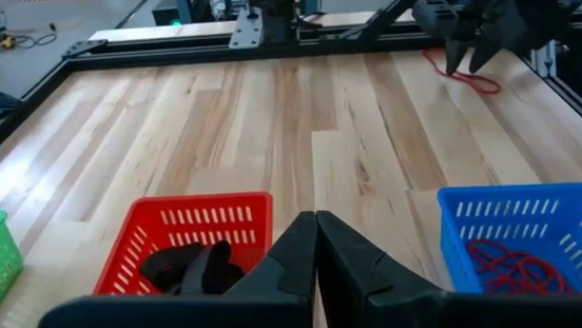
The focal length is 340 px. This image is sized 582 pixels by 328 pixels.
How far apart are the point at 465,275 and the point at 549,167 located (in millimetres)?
208

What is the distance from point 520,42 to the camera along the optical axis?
1.201 ft

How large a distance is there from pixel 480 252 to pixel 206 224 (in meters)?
0.223

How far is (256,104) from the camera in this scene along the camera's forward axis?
46.7 cm

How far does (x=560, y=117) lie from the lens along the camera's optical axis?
0.402m

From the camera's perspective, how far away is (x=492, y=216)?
0.872 feet

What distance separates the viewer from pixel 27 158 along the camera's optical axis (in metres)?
0.416

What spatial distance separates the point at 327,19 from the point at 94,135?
45.5 cm

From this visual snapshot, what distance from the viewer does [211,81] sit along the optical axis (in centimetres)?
52.4

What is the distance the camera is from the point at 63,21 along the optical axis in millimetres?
3497

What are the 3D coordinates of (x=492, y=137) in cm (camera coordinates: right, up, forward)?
(22.6, 3.0, 38.4)

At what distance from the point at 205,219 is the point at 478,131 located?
31.9 centimetres

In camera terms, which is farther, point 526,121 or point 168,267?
point 526,121

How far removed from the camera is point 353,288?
0.215 ft

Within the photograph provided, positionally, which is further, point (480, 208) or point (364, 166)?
point (364, 166)

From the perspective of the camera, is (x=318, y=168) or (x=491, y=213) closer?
(x=491, y=213)

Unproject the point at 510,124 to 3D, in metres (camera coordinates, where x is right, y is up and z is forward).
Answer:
(0.255, 0.045, 0.397)

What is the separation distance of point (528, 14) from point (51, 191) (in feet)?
1.780

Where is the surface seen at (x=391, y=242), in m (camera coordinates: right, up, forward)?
(0.086, -0.067, 0.293)

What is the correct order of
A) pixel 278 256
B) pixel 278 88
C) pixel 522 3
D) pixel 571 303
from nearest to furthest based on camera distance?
pixel 571 303 → pixel 278 256 → pixel 522 3 → pixel 278 88

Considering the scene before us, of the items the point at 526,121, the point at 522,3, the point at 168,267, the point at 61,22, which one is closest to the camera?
the point at 168,267

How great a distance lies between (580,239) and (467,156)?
0.131 metres

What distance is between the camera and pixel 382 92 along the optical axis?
1.541 ft
